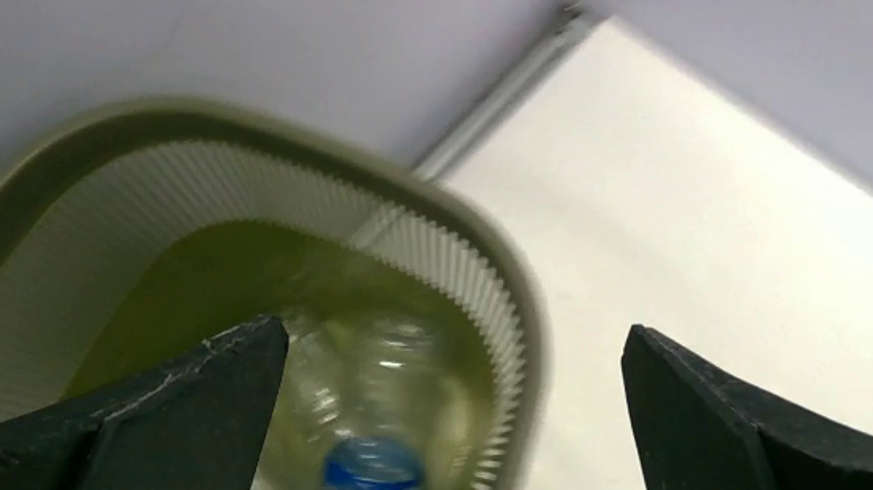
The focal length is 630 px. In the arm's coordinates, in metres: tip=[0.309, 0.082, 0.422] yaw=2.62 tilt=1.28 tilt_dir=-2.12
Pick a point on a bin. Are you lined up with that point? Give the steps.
Bin: pixel (290, 215)
Going straight down, the gripper lands at: (436, 466)
Gap right in the image ≈ -0.090 m
Gap up in the image ≈ 0.125 m
Image right, in the arm's axes = (cos(yaw), sin(yaw)) = (cos(2.62), sin(2.62)) = (-0.867, 0.498)
Image up, in the arm's axes = (-sin(yaw), cos(yaw)) = (-0.498, -0.867)
Move = gap right * image right + gap up * image up = -0.090 * (-0.867, 0.498) + 0.125 * (-0.498, -0.867) = (0.016, -0.153) m
Target = tip + move = (0.309, 0.082) + (0.016, -0.153) = (0.325, -0.071) m
Length of the move = sqrt(0.016^2 + (-0.153)^2) = 0.154 m
Lined up (within 0.02 m)? 0.154 >= 0.02, so no
